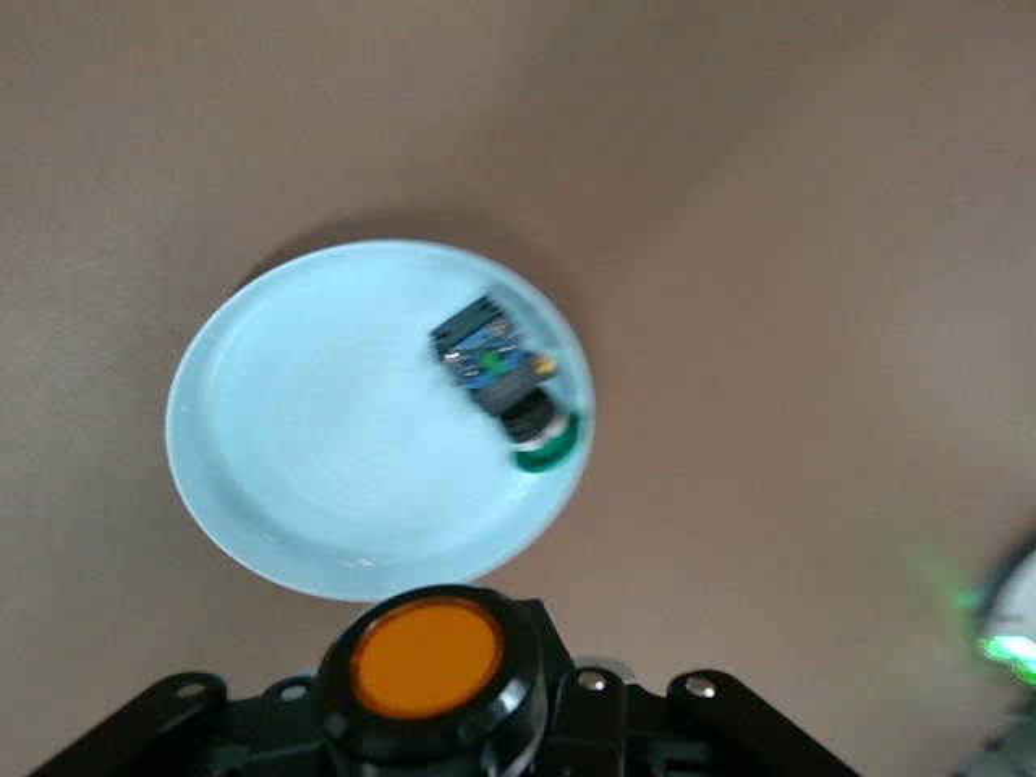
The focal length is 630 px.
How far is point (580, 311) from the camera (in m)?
0.29
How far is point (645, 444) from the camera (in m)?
0.34
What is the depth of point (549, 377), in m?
0.27
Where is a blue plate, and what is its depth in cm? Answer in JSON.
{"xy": [332, 460], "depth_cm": 29.6}
